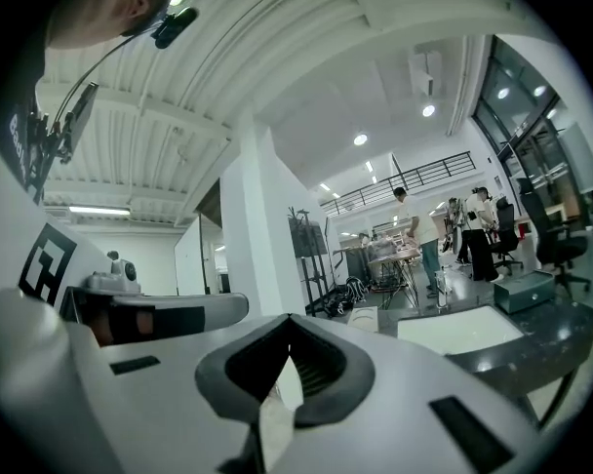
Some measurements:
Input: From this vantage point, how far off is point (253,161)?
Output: 1.05 m.
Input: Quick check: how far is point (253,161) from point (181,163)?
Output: 1.41 m.
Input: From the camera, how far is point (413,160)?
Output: 4.64 m.
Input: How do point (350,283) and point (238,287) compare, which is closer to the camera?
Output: Point (238,287).
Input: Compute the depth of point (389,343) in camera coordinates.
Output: 0.07 m.
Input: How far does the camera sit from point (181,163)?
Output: 1.60 m.
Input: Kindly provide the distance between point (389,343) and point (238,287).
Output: 1.70 m.
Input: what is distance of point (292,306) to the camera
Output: 0.93 m.
